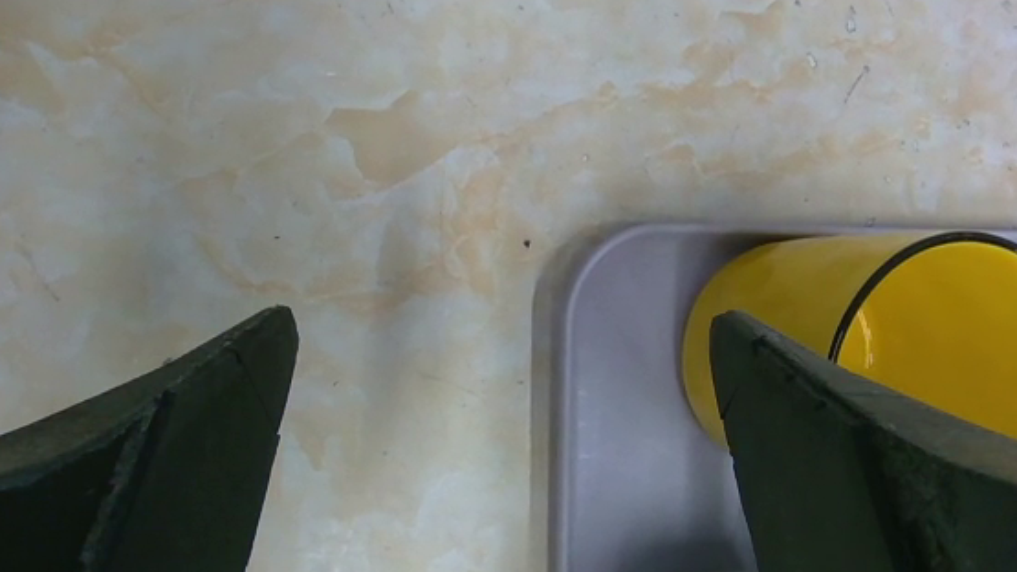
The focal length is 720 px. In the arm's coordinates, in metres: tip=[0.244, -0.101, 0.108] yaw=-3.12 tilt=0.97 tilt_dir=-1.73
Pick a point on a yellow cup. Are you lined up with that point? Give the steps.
Yellow cup: pixel (955, 319)
Where the gripper would land if lowered vertically: (438, 315)
Gap right in the image ≈ 0.159 m
Gap up in the image ≈ -0.002 m
Image right, in the arm's axes = (cos(yaw), sin(yaw)) = (cos(-3.12), sin(-3.12)) = (-1.000, -0.022)
Image up, in the arm's axes = (-sin(yaw), cos(yaw)) = (0.022, -1.000)
Move = gap right × image right + gap up × image up = 0.159 × (-1.000, -0.022) + (-0.002) × (0.022, -1.000) = (-0.159, -0.001) m
Target = tip + move = (0.244, -0.101) + (-0.159, -0.001) = (0.085, -0.102) m
Length of the move = √((-0.159)² + (-0.001)²) = 0.159 m
Lined up (within 0.02 m)? 0.159 ≥ 0.02, so no
